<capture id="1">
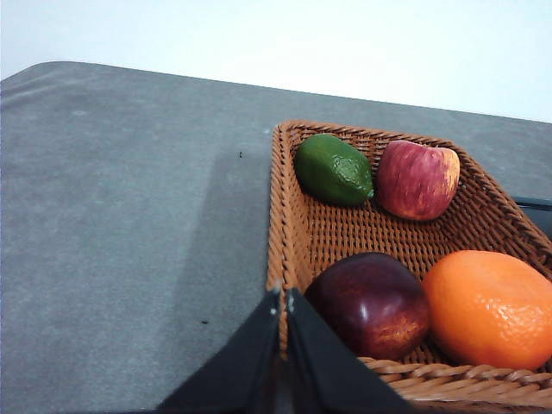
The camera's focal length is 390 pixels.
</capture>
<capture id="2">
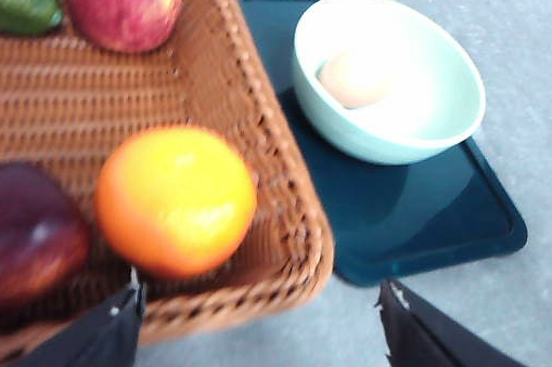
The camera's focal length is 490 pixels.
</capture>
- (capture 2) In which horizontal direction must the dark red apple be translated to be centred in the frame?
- right
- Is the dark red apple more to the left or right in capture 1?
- right
